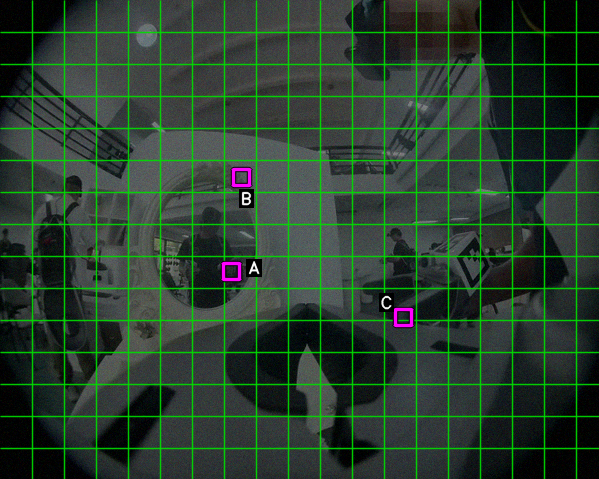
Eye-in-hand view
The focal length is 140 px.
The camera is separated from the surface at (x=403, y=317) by 4.9 in.
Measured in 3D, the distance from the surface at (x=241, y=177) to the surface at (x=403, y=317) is 30.1 in.
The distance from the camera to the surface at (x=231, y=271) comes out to 24.9 in.
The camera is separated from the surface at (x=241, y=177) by 25.1 in.
